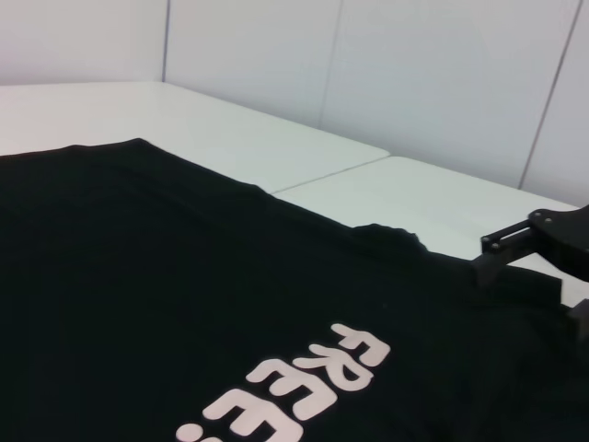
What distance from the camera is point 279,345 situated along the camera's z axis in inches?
14.66

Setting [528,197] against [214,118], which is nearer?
[528,197]

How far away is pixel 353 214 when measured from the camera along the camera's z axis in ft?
2.062

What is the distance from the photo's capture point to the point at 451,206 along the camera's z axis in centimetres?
70.4

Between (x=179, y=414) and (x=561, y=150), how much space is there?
2.289ft

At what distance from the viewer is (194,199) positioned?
578 millimetres

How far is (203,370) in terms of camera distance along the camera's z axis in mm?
340

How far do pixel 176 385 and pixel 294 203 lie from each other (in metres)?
0.332

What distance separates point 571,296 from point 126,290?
15.49 inches

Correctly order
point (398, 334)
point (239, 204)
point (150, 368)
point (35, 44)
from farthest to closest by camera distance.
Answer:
point (35, 44), point (239, 204), point (398, 334), point (150, 368)

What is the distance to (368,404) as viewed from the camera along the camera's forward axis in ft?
1.087

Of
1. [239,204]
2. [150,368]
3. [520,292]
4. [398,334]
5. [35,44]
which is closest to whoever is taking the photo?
[150,368]

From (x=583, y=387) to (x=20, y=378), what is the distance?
1.133 ft

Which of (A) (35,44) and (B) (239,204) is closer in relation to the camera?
(B) (239,204)

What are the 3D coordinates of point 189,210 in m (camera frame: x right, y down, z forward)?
(-0.097, -0.013, 0.549)

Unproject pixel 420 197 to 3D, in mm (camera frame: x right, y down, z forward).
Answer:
(168, -34, 716)

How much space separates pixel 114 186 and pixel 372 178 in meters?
0.346

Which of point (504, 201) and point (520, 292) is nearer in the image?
point (520, 292)

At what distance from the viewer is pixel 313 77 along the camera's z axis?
38.57 inches

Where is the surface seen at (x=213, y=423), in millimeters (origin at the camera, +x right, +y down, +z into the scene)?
(-39, 106, 301)

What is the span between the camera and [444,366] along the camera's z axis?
37.8 centimetres

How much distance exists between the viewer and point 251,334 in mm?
379

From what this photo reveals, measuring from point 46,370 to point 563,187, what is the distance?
0.737m
